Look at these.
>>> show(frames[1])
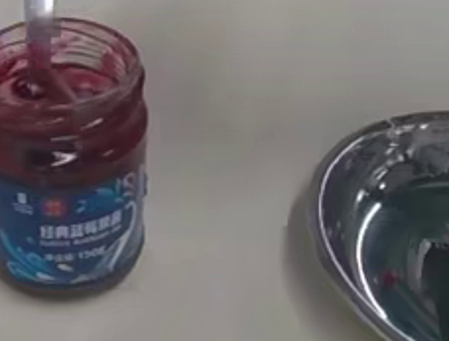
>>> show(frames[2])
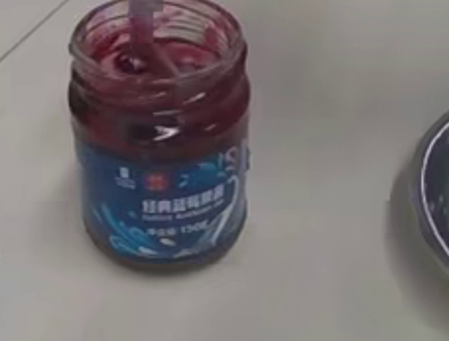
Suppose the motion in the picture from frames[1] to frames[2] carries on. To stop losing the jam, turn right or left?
Right
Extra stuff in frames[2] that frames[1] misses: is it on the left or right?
Left
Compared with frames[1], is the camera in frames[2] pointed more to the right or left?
Left
